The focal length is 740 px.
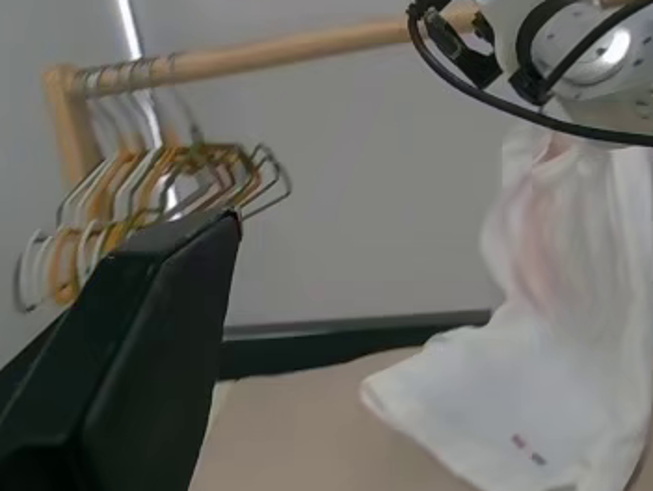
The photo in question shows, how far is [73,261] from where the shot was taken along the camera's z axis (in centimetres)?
67.1

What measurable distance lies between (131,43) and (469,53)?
0.927 meters

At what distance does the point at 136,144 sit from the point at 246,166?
128 mm

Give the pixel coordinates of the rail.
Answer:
[376, 32]

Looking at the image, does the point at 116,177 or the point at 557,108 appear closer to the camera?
the point at 557,108

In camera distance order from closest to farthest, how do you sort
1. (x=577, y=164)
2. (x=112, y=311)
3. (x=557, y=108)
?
(x=112, y=311) < (x=557, y=108) < (x=577, y=164)

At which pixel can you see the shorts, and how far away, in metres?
[562, 302], 0.633 metres

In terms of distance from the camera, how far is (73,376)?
0.068m

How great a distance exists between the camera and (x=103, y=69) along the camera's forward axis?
76.1cm

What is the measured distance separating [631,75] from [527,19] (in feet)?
0.218

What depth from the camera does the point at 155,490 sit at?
0.076 metres

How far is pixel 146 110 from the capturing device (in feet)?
2.509

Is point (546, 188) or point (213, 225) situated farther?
point (546, 188)

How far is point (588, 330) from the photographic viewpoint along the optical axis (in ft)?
1.983

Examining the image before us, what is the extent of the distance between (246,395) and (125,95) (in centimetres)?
32.3

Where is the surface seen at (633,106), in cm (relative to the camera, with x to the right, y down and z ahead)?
(14.1, -6.4, 32.3)

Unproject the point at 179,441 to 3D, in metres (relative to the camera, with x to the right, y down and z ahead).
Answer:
(-0.015, 0.021, 0.082)

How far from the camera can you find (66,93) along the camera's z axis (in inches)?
29.97

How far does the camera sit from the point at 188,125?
767 mm
